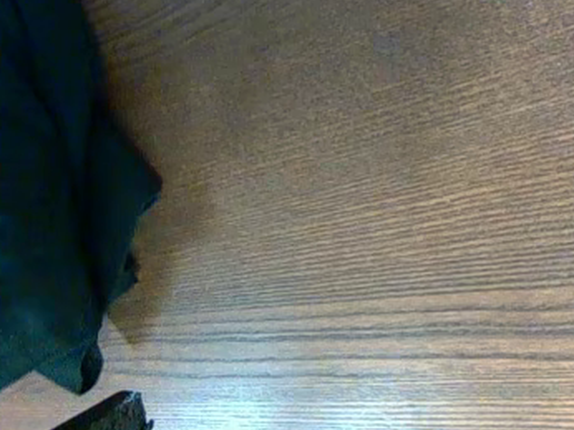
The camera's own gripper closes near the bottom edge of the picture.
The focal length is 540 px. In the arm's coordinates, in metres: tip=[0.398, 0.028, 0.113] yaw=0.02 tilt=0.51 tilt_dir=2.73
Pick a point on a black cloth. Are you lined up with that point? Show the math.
Black cloth: at (2, 186)
Where the gripper would land: (517, 250)
Error right in the picture: about -0.210 m
Error up in the picture: about 0.016 m
Picture right, in the arm's axes = (cos(yaw), sin(yaw)) = (cos(0.02), sin(0.02)) = (1.000, 0.020)
Picture up, in the arm's axes = (-sin(yaw), cos(yaw)) = (-0.020, 1.000)
Move = error right * picture right + error up * picture up = -0.210 * (1.000, 0.020) + 0.016 * (-0.020, 1.000) = (-0.210, 0.012) m
Target = tip + move = (0.398, 0.028) + (-0.210, 0.012) = (0.188, 0.040) m
Length of the move = sqrt((-0.210)^2 + 0.012^2) = 0.210 m
Lined up (within 0.02 m)? 0.210 >= 0.02, so no
